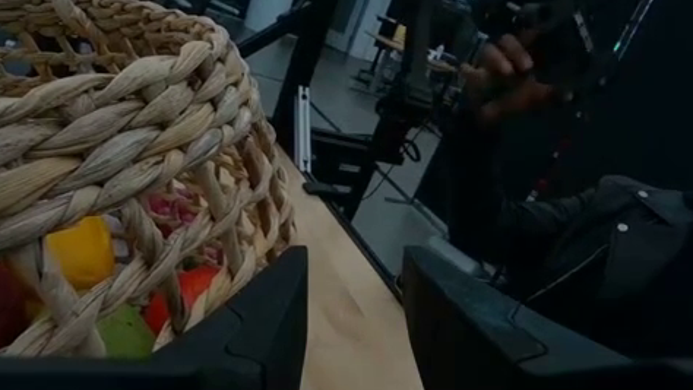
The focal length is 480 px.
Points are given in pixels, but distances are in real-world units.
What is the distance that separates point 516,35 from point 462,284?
46.1 centimetres

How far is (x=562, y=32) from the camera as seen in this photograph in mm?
468

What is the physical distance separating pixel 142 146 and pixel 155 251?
24 millimetres

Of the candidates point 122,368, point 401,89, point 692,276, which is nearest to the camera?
point 122,368

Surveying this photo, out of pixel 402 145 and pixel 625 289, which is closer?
pixel 625 289

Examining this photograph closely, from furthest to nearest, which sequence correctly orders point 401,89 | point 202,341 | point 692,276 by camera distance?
point 401,89, point 692,276, point 202,341

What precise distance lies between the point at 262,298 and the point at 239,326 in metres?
0.010

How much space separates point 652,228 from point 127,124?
635mm

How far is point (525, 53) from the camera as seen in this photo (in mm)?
483

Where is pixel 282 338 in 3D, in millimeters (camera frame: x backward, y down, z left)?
(-69, 21, 9)

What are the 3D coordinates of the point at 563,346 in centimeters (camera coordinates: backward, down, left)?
(-6.4, 2.0, -2.9)

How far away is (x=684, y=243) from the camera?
1.834 feet

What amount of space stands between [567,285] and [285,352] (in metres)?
0.617

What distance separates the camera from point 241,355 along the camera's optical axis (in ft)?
0.191

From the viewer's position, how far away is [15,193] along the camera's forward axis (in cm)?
8.6

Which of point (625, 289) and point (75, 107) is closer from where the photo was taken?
point (75, 107)

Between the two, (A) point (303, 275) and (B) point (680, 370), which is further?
(A) point (303, 275)

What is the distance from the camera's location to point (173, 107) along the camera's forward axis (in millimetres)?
105

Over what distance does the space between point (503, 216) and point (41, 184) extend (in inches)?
25.89

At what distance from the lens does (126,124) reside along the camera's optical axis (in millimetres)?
97

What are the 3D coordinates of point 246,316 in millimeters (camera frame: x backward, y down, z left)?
(-69, 18, 15)

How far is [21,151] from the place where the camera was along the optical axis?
0.082 m

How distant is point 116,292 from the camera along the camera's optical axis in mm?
97
